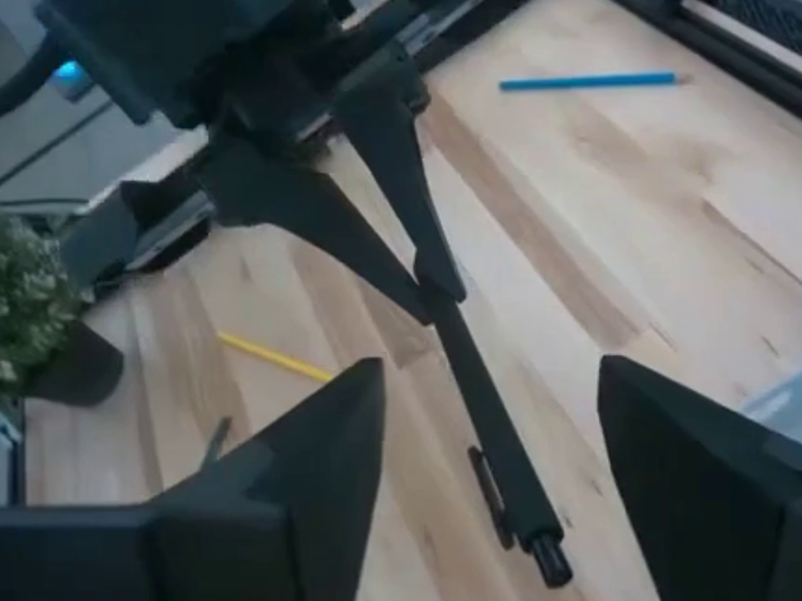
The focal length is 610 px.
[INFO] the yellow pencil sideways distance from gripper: left by 14.3 cm
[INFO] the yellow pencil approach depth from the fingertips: 36.1 cm
